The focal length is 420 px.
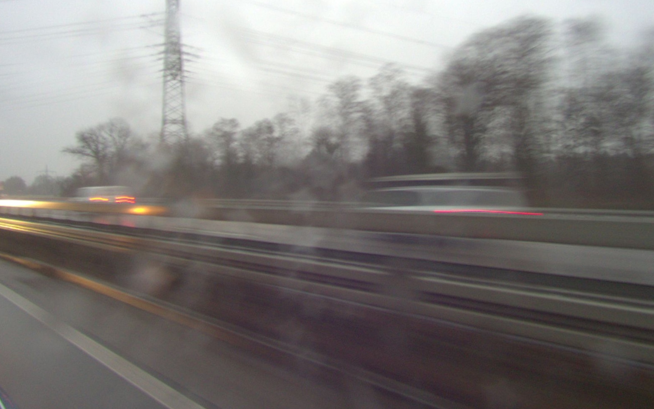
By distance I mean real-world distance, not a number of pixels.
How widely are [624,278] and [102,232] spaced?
27.8ft

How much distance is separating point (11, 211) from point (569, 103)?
169 ft

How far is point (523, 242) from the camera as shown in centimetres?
306

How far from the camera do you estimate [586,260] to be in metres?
2.93

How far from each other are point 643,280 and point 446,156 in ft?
117

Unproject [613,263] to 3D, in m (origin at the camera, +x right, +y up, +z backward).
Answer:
(1.91, -0.38, -2.81)

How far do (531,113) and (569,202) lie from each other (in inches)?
1310

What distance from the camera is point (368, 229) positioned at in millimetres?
4135

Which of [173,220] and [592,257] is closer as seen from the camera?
[592,257]

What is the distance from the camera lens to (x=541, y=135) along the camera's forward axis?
36756 millimetres

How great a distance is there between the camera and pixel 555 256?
3.04 metres

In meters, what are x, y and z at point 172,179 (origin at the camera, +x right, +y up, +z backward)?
(-23.99, 3.82, -64.97)

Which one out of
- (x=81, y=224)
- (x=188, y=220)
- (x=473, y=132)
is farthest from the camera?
(x=473, y=132)

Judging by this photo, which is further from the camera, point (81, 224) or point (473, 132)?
point (473, 132)

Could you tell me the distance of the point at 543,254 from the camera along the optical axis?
120 inches

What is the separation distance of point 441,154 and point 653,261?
36122 millimetres

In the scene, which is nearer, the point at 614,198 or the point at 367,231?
the point at 614,198

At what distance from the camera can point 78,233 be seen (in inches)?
325

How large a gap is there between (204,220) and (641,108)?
37.3 metres

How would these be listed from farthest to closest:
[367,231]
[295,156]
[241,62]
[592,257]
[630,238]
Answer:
[295,156] > [367,231] > [592,257] > [630,238] > [241,62]

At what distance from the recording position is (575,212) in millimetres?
2862

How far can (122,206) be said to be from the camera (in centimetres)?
2542

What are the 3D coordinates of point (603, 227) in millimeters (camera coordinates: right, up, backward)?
(1823, -143, -2772)
